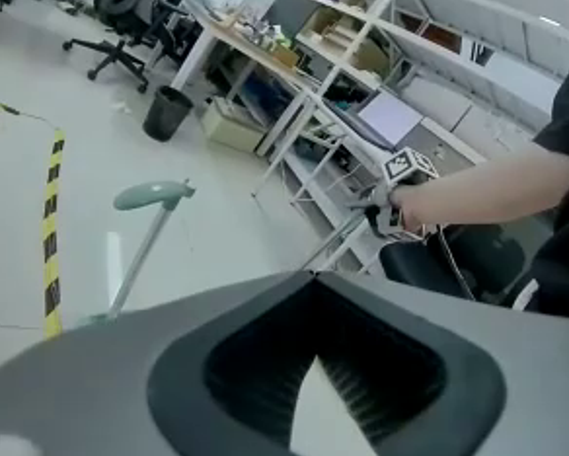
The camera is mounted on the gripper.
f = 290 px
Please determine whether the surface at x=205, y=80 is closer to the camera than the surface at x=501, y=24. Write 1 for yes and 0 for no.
0
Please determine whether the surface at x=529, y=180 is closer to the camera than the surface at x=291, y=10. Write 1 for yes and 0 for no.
1
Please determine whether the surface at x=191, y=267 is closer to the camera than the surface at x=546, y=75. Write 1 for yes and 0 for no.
1
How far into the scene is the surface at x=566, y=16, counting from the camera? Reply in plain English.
That's 130 centimetres.
